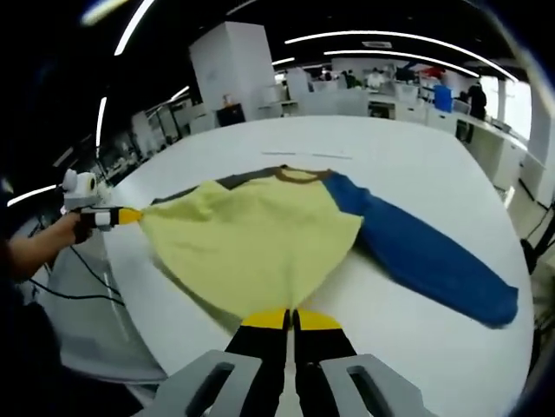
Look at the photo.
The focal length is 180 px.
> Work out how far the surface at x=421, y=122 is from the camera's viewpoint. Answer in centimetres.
145.6 cm
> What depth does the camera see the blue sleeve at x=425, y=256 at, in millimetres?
194 mm
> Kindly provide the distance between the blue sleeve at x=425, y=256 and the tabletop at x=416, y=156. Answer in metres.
0.357 m
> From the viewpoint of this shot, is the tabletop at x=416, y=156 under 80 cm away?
yes
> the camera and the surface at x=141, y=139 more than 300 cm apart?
yes
